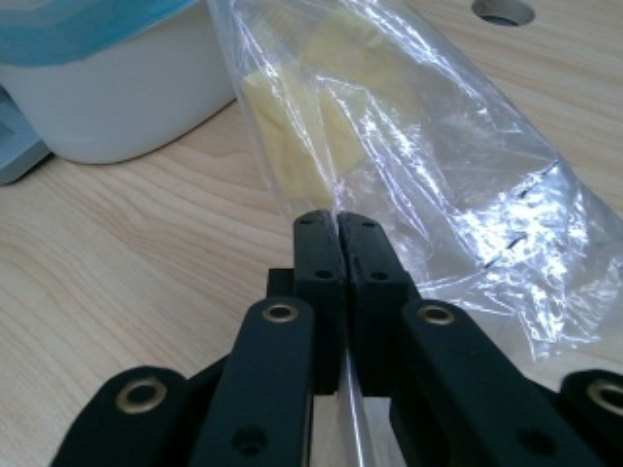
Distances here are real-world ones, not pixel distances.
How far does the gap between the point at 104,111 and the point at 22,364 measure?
121 millimetres

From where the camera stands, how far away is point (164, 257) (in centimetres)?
20.2

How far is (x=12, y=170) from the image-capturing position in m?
0.221

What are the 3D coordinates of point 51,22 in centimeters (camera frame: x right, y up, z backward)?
(-10.2, 8.3, -16.1)

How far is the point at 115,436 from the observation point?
49 millimetres

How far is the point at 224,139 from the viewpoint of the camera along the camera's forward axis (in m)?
0.250

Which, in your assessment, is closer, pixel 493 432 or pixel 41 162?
pixel 493 432

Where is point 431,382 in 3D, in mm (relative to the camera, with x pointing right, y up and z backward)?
(17, -21, -61)

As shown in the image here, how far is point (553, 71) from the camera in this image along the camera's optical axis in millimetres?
296

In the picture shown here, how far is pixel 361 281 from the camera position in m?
0.081

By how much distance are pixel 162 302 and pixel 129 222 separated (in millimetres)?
51

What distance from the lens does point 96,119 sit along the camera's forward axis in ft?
0.680

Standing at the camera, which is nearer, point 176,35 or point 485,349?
point 485,349

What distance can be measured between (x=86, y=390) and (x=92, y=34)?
0.146 m

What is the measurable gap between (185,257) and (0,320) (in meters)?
0.084

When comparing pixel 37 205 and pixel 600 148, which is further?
pixel 600 148

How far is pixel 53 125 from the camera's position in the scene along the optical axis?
0.679 feet

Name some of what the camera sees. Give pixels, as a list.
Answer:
- clear bag [431,166]
